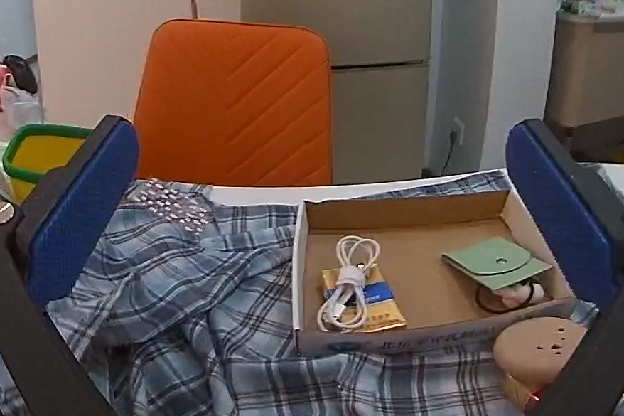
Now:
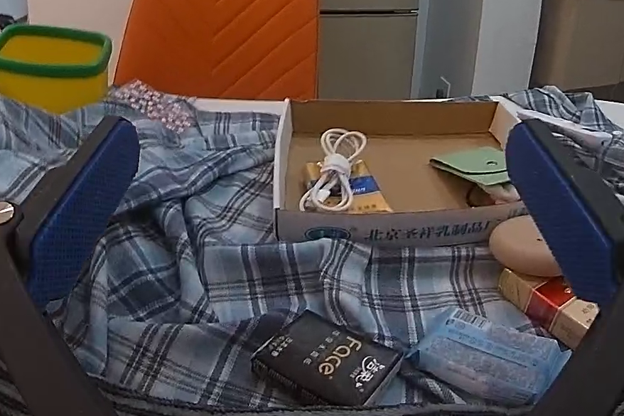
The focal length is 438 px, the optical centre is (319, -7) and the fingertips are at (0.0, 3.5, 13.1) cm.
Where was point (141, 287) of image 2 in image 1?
[176, 398]
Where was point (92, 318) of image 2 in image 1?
out of view
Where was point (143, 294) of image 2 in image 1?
[179, 404]
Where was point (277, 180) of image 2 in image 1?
[295, 293]
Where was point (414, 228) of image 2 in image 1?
[425, 338]
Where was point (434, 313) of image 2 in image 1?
[440, 414]
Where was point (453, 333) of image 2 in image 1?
out of view
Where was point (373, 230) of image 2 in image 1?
[386, 342]
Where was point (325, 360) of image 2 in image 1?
out of view
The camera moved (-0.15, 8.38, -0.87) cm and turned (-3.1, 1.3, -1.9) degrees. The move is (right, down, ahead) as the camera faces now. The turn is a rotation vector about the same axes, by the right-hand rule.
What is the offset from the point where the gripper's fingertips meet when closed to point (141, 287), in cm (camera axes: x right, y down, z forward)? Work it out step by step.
Match in image 1: (176, 398)
Lens distortion: too large to triangulate
Depth ~ 21.5 cm
Right of the camera ~ -11.3 cm
Down from the camera ~ 18.7 cm
Offset = (right, down, depth) - fingertips = (-11.3, 18.7, 21.5) - (0.0, 3.5, 13.1) = (-11.3, 15.2, 8.4) cm
Between the fingers? no
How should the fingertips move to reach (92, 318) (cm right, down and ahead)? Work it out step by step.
Match in image 1: out of view, so can't triangulate
Depth ~ 16.6 cm
Right of the camera ~ -12.5 cm
Down from the camera ~ 17.9 cm
Offset = (right, down, depth) - fingertips = (-12.5, 17.9, 16.6) - (0.0, 3.5, 13.1) = (-12.5, 14.4, 3.5) cm
Between the fingers? no
